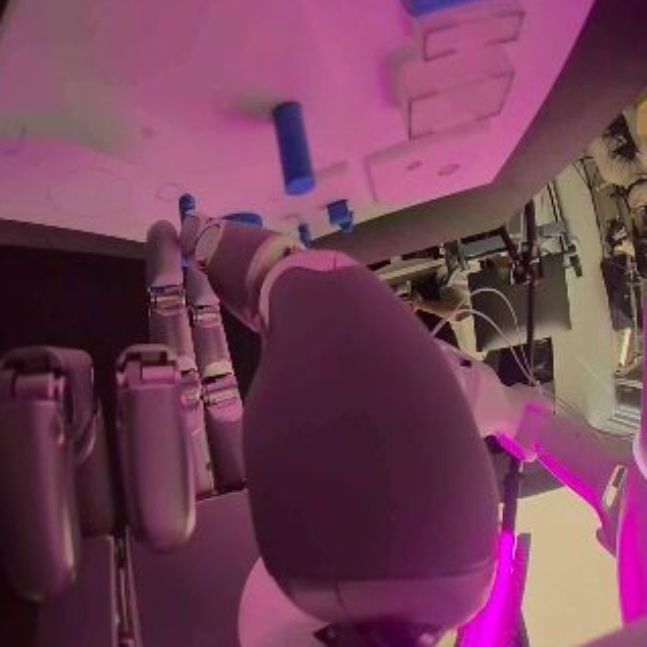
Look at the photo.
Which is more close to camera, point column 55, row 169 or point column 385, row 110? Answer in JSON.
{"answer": "point column 55, row 169"}
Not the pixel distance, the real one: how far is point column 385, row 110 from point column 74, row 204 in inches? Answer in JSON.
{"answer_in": 8.9}
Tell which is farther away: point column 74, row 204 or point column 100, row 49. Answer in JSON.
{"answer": "point column 74, row 204"}
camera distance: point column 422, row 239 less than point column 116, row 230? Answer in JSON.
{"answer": false}
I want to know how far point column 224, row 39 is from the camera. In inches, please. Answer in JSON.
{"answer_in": 3.5}
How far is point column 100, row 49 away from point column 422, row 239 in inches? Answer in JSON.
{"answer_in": 24.0}
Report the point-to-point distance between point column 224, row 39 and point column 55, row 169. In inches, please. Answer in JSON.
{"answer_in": 4.6}
